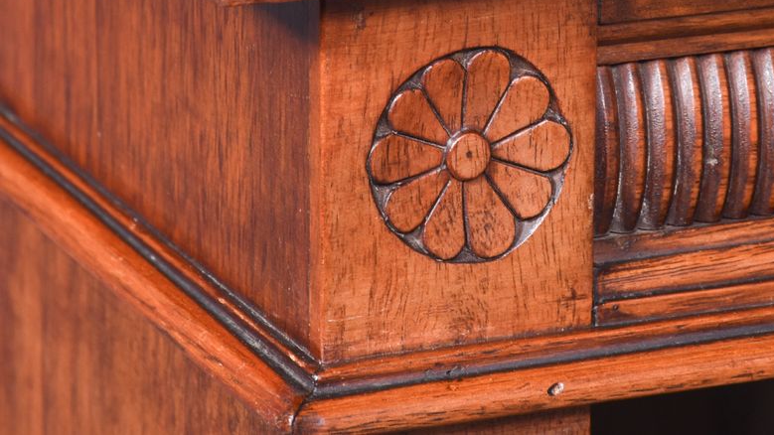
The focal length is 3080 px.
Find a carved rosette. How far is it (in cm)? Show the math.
Position in the image: (470, 155)
Opposite edges: (422, 252), (518, 56)
Apparent span = √((518 − 422)² + (252 − 56)²) = 218 px
Real span ≈ 5.0 cm
Distance from the camera = focal length × real span / apparent span = 3080 × 5.0 / 218 = 70.6 cm
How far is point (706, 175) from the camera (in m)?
0.73
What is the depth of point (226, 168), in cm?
74.3
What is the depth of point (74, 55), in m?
0.82
